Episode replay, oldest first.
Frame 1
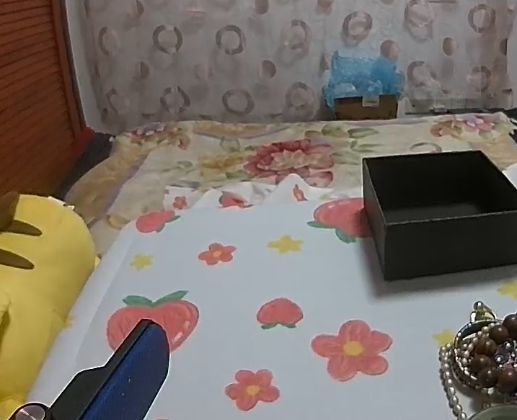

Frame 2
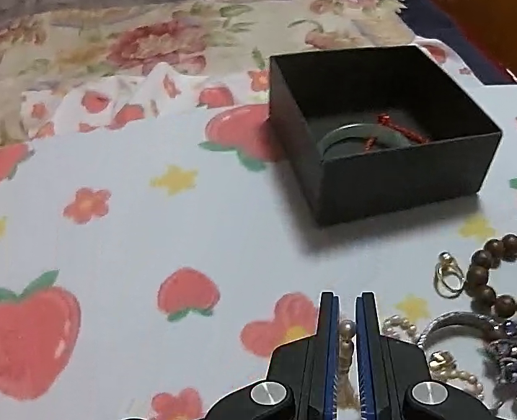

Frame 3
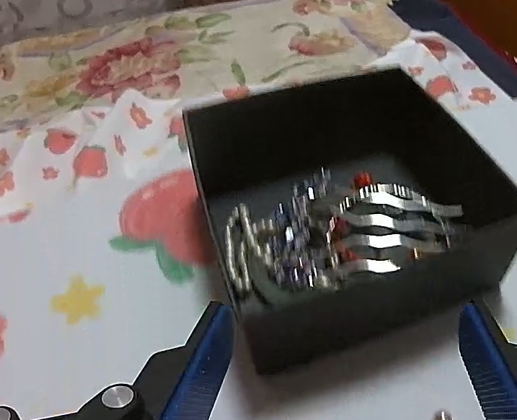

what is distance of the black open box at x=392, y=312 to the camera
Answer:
0.17 m.
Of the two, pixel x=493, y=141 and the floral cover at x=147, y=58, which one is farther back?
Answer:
The floral cover at x=147, y=58.
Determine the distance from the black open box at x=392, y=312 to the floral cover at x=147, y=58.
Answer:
1.00 m.
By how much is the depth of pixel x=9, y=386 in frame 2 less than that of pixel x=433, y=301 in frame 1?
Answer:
0.11 m.
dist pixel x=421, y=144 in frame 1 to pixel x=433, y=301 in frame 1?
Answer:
1.07 m.
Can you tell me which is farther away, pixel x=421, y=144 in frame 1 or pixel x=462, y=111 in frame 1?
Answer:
Pixel x=462, y=111 in frame 1.
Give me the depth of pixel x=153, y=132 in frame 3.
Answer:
0.76 m.
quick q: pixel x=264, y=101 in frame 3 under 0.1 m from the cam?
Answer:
No.
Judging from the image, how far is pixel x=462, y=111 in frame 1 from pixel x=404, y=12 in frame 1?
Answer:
0.60 m.
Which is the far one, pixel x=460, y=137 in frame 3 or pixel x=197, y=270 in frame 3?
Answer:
Pixel x=197, y=270 in frame 3.
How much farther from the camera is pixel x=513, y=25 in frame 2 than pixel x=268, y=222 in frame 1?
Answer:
0.98 m.
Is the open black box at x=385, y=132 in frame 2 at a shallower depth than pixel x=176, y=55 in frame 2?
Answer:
Yes.
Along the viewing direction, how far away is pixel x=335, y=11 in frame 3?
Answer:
1.12 m.
